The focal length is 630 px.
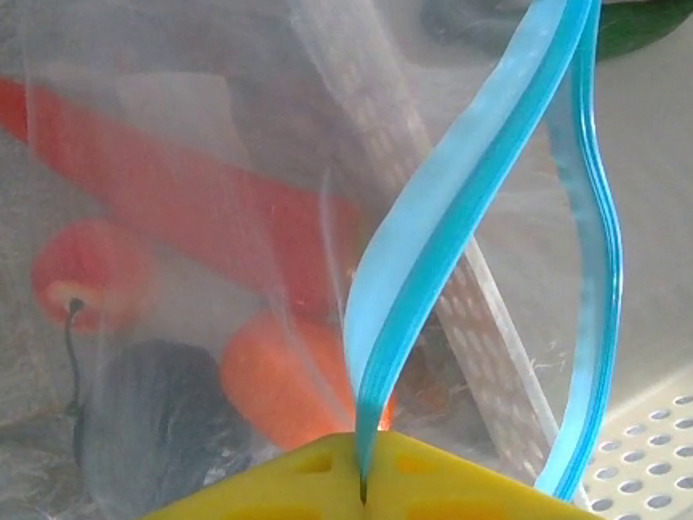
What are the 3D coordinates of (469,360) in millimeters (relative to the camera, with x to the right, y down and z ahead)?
(52, 42, 268)

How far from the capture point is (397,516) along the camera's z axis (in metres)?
0.068

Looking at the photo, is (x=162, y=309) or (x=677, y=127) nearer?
(x=162, y=309)

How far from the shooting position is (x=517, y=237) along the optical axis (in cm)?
30.0

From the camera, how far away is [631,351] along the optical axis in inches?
12.23

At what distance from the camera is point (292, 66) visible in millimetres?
279

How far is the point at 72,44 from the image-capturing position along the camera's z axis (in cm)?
25.9

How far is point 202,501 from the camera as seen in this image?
7.1cm

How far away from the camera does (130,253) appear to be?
0.261 metres

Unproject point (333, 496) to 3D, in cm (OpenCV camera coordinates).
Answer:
(-0.1, 2.7, 7.2)

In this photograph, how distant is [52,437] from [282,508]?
0.215 meters

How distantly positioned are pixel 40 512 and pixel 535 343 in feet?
0.734

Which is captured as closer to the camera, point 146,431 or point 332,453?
point 332,453

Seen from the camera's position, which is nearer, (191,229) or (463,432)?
(191,229)

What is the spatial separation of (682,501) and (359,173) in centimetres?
18.1

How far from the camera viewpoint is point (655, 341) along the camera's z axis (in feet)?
1.031

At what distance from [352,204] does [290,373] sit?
79 millimetres

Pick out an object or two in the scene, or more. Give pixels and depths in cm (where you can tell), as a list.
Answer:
- zip-top bag (136,39): 26.5 cm
- carrot (152,175): 26.4 cm
- blue zipper (471,200)
